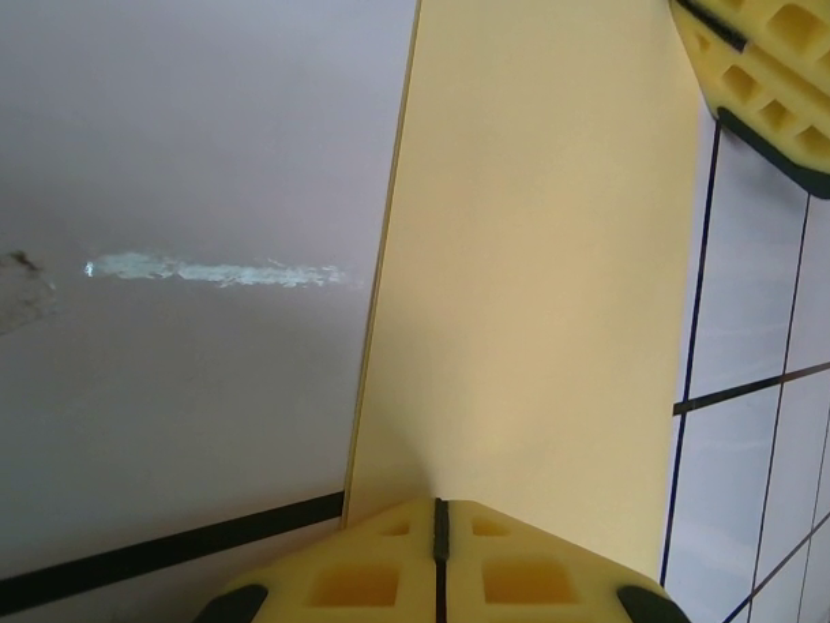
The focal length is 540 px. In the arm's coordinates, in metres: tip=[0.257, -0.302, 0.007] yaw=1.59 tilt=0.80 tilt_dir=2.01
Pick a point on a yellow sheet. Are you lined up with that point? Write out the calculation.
Yellow sheet: at (519, 375)
Spot straight below the gripper: (429, 520)
Gap right in the picture ~ 0.024 m
Gap up in the picture ~ 0.023 m
Picture right, in the arm's axes = (cos(yaw), sin(yaw)) = (cos(1.59), sin(1.59)) = (-0.019, 1.000)
Picture up, in the arm's axes = (-sin(yaw), cos(yaw)) = (-1.000, -0.019)
Move = gap right * picture right + gap up * picture up = 0.024 * (-0.019, 1.000) + 0.023 * (-1.000, -0.019) = (-0.023, 0.024) m
New position = tip + move = (0.257, -0.302) + (-0.023, 0.024) = (0.234, -0.278) m
Length of the move = sqrt((-0.023)**2 + 0.024**2) = 0.033 m
Lined up (within 0.02 m)? 0.033 >= 0.02, so no
